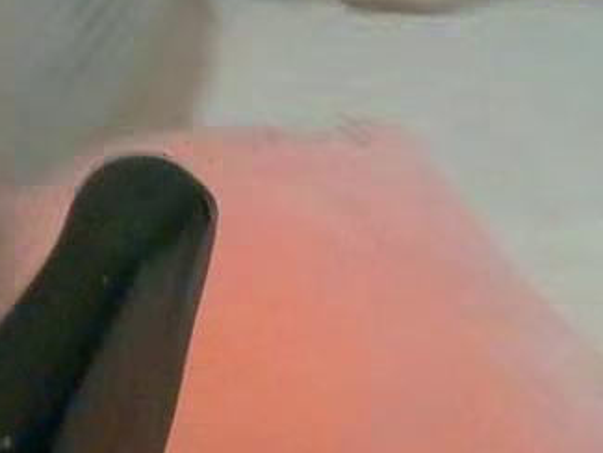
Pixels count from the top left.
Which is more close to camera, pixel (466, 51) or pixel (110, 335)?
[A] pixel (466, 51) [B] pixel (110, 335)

B

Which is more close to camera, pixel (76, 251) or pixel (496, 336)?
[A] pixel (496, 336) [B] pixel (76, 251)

B

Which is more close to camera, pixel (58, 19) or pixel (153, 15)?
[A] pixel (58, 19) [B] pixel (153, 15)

A

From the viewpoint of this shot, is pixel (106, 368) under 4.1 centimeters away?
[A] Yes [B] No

B

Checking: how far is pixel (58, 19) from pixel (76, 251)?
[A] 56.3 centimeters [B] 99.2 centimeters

A

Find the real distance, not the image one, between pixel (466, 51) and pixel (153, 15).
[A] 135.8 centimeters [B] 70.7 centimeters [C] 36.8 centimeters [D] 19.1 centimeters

C

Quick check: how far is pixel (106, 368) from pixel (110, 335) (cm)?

0.3 centimeters

